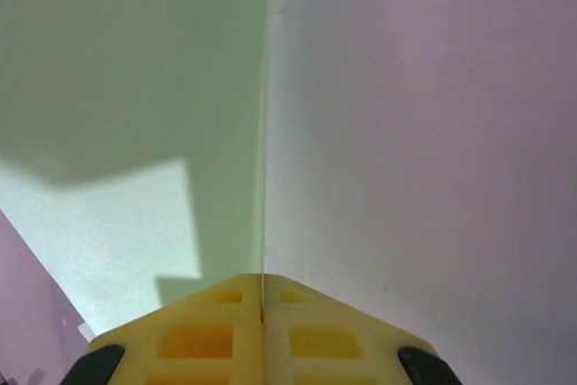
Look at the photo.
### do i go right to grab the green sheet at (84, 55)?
No

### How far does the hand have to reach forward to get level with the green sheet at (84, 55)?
63 mm

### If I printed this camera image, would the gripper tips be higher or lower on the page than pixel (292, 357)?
Higher

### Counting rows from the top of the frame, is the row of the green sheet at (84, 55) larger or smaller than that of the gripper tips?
Smaller

